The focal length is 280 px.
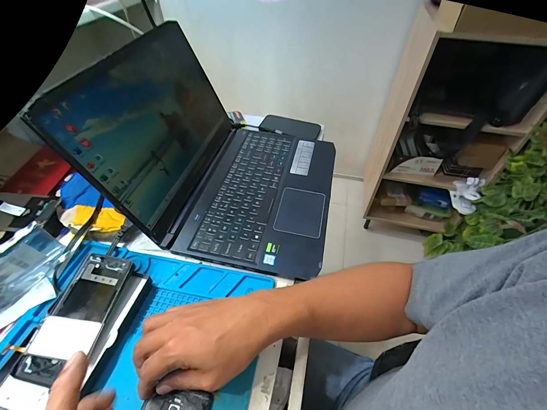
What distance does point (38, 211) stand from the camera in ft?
1.471

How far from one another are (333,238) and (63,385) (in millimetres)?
1386

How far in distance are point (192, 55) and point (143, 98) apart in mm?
201

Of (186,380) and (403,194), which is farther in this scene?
(403,194)

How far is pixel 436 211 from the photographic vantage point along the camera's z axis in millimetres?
1278

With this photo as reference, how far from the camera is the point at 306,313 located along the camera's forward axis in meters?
0.307

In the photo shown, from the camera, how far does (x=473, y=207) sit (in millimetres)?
1043

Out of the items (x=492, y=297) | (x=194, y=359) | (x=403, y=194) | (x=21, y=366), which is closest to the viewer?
(x=492, y=297)

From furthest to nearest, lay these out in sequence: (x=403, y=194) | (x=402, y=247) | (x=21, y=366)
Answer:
(x=402, y=247)
(x=403, y=194)
(x=21, y=366)

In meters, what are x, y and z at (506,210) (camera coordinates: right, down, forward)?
(0.745, 0.017, 0.885)

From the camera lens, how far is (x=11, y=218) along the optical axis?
441 millimetres

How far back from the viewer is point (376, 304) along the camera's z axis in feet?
1.092

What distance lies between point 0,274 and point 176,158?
0.295 m

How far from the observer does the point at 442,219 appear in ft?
4.230

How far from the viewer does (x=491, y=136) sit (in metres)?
0.931

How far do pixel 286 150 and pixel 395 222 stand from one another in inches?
35.89

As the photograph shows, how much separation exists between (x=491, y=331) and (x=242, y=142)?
0.559 metres

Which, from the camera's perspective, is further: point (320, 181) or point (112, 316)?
point (320, 181)

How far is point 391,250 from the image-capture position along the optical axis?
55.91 inches

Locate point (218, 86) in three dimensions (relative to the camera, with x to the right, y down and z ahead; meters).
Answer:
(-0.410, -0.874, 2.043)

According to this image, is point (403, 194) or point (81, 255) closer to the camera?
point (81, 255)

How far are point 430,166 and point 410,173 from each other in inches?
3.04

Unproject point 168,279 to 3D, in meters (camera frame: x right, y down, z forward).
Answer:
(-0.159, 0.113, 0.418)
